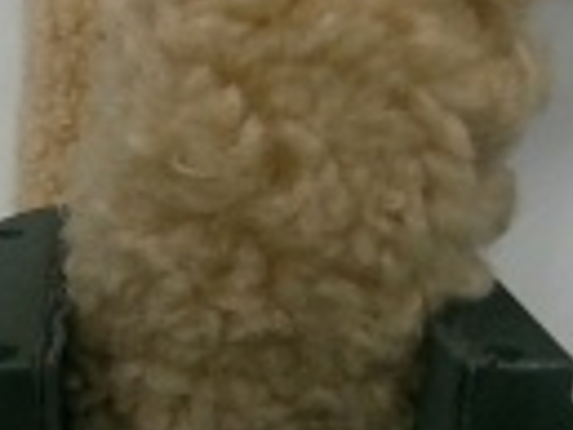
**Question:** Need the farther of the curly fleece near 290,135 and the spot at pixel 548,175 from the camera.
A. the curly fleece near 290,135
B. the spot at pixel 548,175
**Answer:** B. the spot at pixel 548,175

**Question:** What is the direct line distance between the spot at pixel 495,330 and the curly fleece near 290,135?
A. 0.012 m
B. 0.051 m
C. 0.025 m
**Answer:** C. 0.025 m

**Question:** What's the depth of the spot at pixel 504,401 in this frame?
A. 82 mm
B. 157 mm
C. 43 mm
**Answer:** A. 82 mm

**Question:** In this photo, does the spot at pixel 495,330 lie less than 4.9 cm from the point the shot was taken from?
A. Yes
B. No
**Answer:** B. No

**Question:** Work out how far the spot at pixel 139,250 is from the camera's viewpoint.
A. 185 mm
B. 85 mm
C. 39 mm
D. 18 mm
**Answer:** B. 85 mm

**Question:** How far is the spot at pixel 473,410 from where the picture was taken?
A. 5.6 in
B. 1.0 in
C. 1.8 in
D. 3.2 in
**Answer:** D. 3.2 in

